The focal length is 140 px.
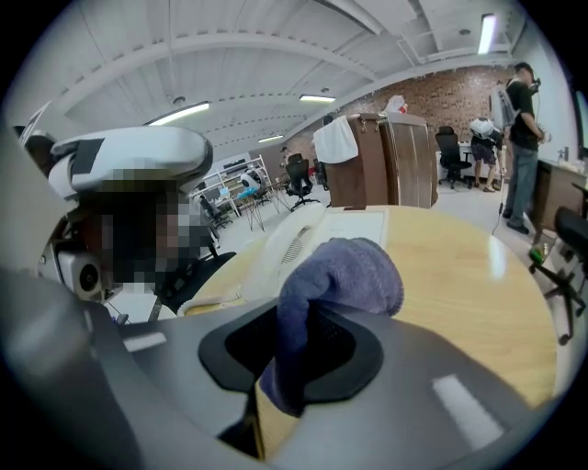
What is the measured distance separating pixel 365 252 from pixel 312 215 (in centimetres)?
14.3

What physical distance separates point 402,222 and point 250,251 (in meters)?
0.378

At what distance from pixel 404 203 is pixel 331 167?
0.604 metres

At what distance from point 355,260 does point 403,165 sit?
1.076m

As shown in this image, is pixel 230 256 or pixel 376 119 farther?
pixel 230 256

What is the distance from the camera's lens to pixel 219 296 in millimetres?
221

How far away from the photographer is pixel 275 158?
516.5 cm

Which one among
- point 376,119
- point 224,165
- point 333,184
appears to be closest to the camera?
point 376,119

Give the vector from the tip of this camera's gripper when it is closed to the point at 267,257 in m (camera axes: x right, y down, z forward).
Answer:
(-0.030, -0.016, 0.078)

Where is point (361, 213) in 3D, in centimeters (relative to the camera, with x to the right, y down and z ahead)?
(10.3, -2.7, 20.2)

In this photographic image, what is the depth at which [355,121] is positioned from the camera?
1.858ft

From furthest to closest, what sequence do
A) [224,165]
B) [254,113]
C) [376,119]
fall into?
[224,165]
[254,113]
[376,119]

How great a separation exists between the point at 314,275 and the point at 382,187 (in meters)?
0.936

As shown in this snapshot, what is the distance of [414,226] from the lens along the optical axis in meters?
0.230

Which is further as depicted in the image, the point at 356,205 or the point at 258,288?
the point at 356,205

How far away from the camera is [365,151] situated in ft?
2.108

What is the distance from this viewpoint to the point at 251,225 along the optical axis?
3.101 meters

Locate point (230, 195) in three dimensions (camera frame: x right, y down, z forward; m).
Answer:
(-2.382, -1.300, 4.719)

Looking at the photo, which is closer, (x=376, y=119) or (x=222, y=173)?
(x=376, y=119)

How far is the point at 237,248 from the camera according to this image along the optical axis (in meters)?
2.277

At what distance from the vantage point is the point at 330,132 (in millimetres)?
692

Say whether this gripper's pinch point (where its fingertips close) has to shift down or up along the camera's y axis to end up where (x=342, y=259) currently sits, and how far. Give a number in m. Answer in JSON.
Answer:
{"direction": "up", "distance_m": 0.033}

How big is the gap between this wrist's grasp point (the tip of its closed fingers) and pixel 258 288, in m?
0.081

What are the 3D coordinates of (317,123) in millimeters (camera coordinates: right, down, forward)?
(798, -3861, 4231)

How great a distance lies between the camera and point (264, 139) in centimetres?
477.5

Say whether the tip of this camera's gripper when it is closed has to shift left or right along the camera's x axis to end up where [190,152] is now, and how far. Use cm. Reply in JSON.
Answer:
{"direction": "left", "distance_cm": 4.5}

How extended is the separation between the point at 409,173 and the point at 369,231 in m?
1.055
